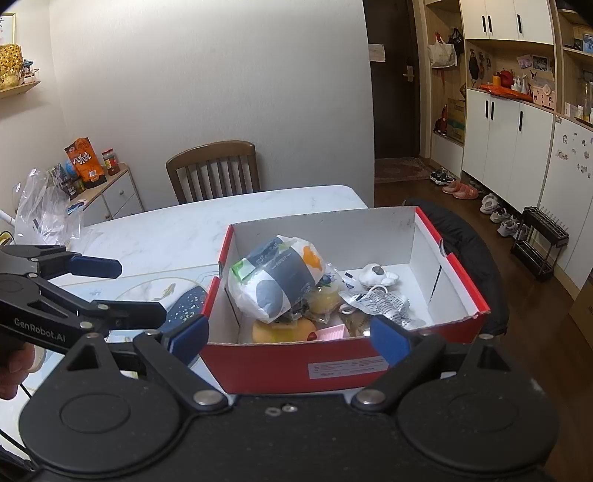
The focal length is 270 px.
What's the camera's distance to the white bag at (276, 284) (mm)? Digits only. 283
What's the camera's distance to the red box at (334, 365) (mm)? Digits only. 240
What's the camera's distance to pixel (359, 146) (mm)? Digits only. 1291
